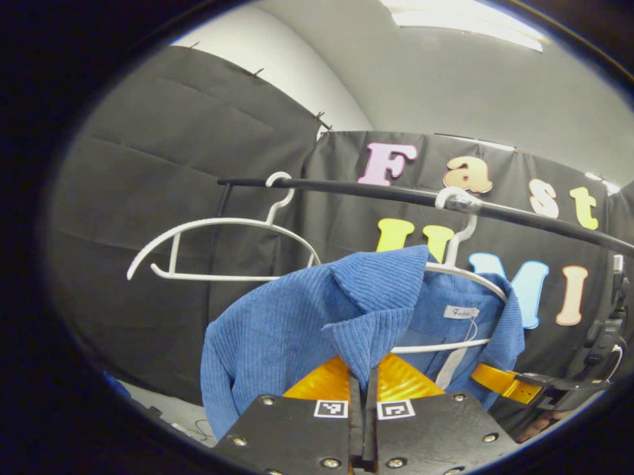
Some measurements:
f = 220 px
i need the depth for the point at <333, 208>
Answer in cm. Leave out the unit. 106.4
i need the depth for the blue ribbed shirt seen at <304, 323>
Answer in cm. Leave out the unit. 15.5
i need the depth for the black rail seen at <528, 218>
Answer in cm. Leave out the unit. 14.0
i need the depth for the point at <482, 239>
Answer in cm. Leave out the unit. 65.8
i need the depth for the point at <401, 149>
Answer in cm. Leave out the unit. 96.3
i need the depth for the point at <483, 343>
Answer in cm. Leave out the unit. 17.5
